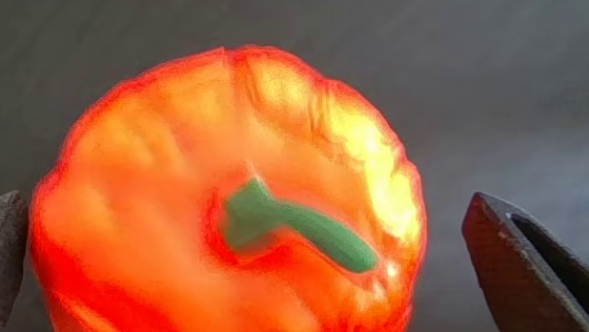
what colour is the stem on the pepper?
The stem is green.
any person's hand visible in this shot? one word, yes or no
No
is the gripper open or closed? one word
Open
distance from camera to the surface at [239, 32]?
19.5 cm.
